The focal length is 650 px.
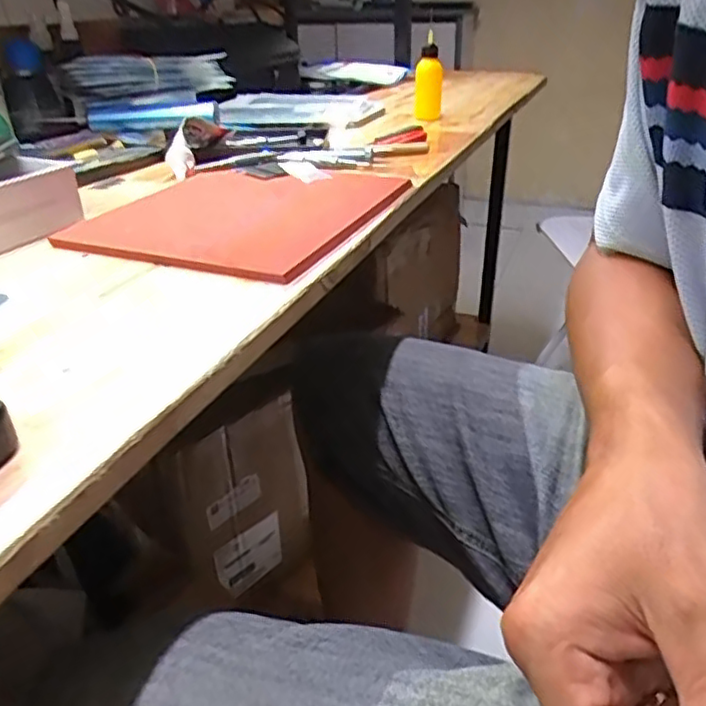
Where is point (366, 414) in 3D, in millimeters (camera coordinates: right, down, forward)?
(11, 52, 550)

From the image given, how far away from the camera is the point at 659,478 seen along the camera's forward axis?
21.7cm

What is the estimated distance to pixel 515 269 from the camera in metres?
2.203

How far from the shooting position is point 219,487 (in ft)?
2.512

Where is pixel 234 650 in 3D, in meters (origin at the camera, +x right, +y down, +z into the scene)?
(-0.057, 0.142, 0.312)

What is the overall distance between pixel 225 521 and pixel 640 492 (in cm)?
64.4

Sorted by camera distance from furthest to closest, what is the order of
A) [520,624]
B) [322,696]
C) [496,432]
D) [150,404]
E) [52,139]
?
1. [52,139]
2. [496,432]
3. [150,404]
4. [322,696]
5. [520,624]

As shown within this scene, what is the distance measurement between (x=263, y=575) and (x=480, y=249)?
87.8 cm

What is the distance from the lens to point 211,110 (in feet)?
2.407

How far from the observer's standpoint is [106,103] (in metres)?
0.688

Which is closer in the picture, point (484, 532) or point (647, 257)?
point (647, 257)

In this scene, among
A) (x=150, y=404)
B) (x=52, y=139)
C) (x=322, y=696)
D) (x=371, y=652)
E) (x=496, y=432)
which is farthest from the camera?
(x=52, y=139)

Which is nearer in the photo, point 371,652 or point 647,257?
point 371,652

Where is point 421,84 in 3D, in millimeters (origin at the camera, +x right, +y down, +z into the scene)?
(88, -345, 840)

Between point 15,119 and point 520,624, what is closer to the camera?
point 520,624

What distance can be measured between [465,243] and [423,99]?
601 millimetres

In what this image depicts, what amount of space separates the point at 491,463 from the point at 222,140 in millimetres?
435

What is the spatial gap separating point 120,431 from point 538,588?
0.322 metres

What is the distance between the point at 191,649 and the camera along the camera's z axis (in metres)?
0.310

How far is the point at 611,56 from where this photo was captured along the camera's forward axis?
70.62 inches

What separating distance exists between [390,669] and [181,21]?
1.044 m

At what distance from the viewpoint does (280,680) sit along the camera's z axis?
0.298 m

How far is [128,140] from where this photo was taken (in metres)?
0.701
